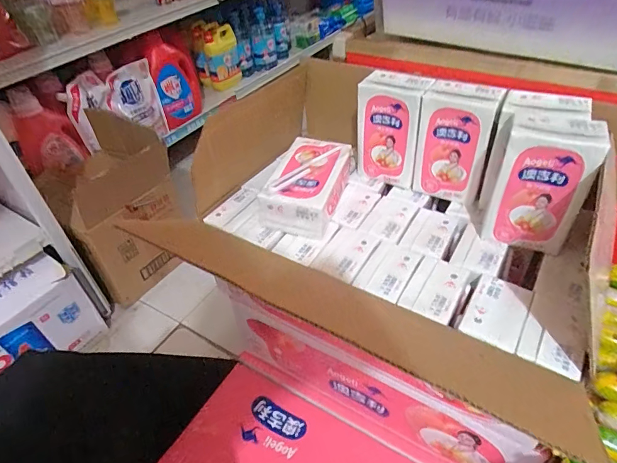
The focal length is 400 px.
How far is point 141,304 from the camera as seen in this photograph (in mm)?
1091

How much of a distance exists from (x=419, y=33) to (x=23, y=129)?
1095 mm

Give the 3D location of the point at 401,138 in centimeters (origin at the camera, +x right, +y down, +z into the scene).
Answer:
(9.5, -9.5, 40.8)

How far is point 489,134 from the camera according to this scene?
0.352 meters

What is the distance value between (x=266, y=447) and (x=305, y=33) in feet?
6.289

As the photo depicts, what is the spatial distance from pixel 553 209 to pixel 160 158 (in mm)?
878

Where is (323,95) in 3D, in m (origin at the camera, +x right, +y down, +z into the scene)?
(0.018, -0.165, 0.487)

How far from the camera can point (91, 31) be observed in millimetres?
1160

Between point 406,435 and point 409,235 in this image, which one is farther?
point 406,435

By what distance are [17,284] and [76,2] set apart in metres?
0.784

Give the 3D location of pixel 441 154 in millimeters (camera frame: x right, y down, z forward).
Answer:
(131, -76, 396)

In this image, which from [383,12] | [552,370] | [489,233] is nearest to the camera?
[552,370]

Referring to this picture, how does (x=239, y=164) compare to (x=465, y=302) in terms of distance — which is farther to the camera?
(x=239, y=164)

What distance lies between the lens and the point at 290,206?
0.371 m

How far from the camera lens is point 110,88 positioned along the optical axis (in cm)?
122.0

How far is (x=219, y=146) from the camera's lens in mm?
413

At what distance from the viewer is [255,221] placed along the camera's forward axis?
0.409m

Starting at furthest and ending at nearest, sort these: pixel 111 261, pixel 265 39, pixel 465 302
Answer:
pixel 265 39 → pixel 111 261 → pixel 465 302

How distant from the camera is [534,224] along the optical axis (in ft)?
1.100

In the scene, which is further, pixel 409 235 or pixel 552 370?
pixel 409 235

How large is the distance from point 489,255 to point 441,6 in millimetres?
234

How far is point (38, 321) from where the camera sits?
33.66 inches

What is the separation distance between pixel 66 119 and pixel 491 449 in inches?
47.19
